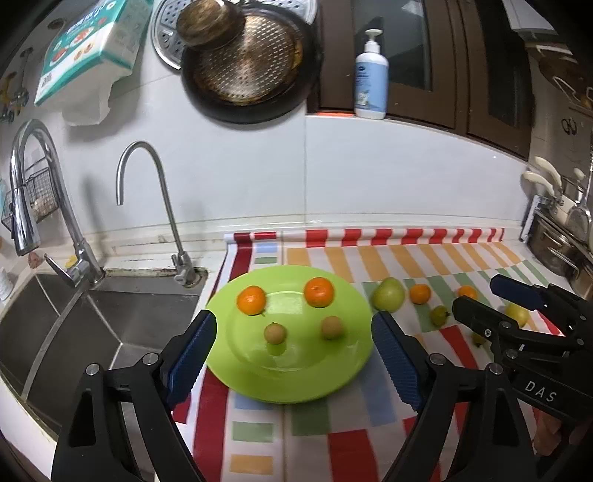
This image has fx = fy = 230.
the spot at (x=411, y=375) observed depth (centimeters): 6.8
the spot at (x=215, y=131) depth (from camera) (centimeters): 33.6
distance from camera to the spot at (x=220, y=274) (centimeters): 38.3
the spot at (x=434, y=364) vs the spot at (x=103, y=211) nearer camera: spot at (x=434, y=364)
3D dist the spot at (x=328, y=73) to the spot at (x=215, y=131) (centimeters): 24.3
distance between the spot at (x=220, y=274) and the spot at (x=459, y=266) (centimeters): 46.9
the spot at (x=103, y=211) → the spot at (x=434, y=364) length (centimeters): 61.6
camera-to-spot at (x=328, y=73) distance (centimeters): 33.8
